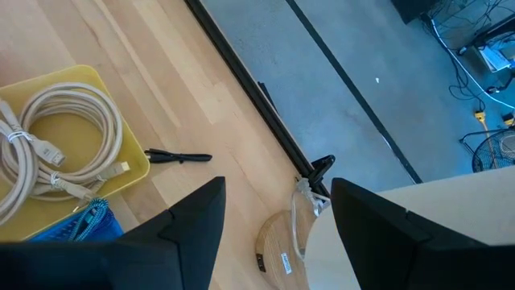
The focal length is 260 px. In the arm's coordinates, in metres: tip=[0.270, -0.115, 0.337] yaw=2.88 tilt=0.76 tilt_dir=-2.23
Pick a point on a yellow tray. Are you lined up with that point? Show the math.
Yellow tray: at (65, 129)
Going straight down, the gripper lands at: (186, 220)
Offset right in the picture: about -0.194 m
Offset up in the picture: about 0.128 m
Picture right, in the arm's axes = (cos(yaw), sin(yaw)) = (cos(2.88), sin(2.88)) = (-0.966, 0.259)
Picture up, in the arm's axes = (-sin(yaw), cos(yaw)) = (-0.259, -0.966)
Move = offset right * picture right + offset up * picture up = -0.194 * (-0.966, 0.259) + 0.128 * (-0.259, -0.966) = (0.154, -0.174) m
New position = tip + move = (0.270, -0.115) + (0.154, -0.174) = (0.424, -0.289) m
Length of the move = sqrt(0.154^2 + (-0.174)^2) = 0.232 m
Lined up (within 0.02 m)? 0.232 >= 0.02, so no
